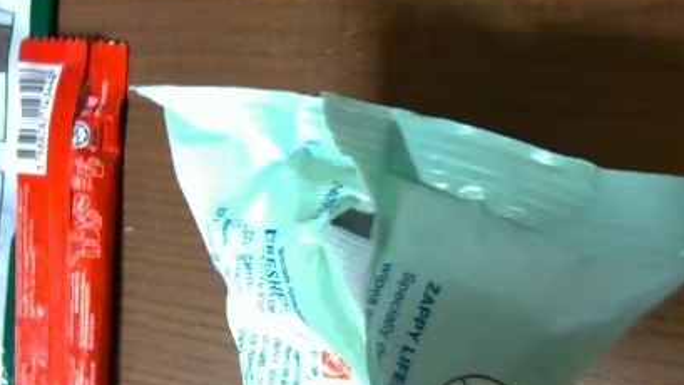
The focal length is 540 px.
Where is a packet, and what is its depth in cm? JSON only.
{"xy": [72, 74], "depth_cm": 15.4}
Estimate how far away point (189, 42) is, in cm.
15.2
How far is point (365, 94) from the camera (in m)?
0.14
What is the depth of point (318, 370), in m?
0.12
